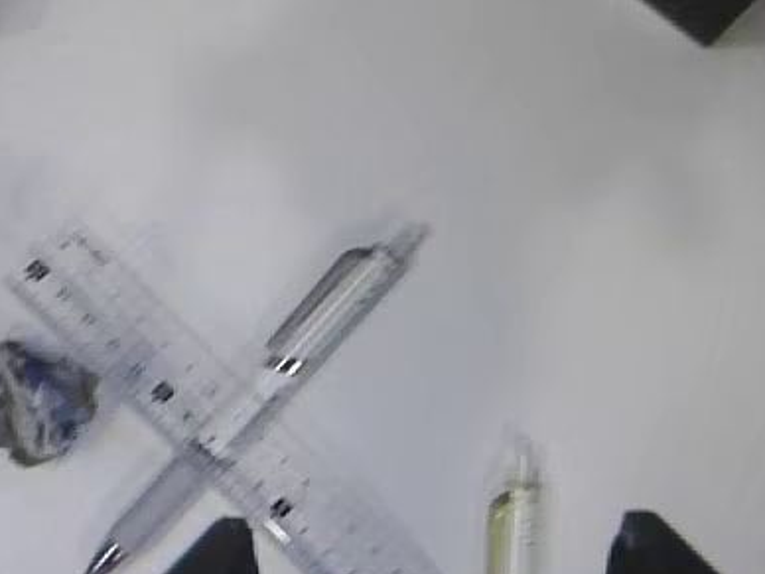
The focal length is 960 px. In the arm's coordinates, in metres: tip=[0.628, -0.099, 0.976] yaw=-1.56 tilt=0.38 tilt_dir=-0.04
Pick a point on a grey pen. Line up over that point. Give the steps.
Grey pen: pixel (363, 273)
Where the gripper would land: (407, 392)
Gap right in the picture ≈ -0.014 m
Gap up in the picture ≈ 0.037 m
Picture right, in the arm's axes = (cos(yaw), sin(yaw)) = (cos(-1.56), sin(-1.56)) = (0.011, -1.000)
Picture up, in the arm's axes = (-sin(yaw), cos(yaw)) = (1.000, 0.011)
Move = gap right × picture right + gap up × picture up = -0.014 × (0.011, -1.000) + 0.037 × (1.000, 0.011) = (0.037, 0.014) m
New position = tip + move = (0.628, -0.099) + (0.037, 0.014) = (0.665, -0.085) m
Length of the move = √(0.037² + 0.014²) = 0.040 m
Lined up before moving (within 0.02 m)? 0.040 ≥ 0.02, so no
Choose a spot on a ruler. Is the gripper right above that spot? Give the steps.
Ruler: pixel (73, 283)
Where the gripper would land: (407, 392)
Gap right in the picture ≈ -0.103 m
Gap up in the picture ≈ 0.034 m
Picture right, in the arm's axes = (cos(yaw), sin(yaw)) = (cos(-1.56), sin(-1.56)) = (0.011, -1.000)
Picture up, in the arm's axes = (-sin(yaw), cos(yaw)) = (1.000, 0.011)
Move = gap right × picture right + gap up × picture up = -0.103 × (0.011, -1.000) + 0.034 × (1.000, 0.011) = (0.033, 0.103) m
New position = tip + move = (0.628, -0.099) + (0.033, 0.103) = (0.661, 0.004) m
Length of the move = √(0.033² + 0.103²) = 0.108 m
Lined up (within 0.02 m)? 0.108 ≥ 0.02, so no
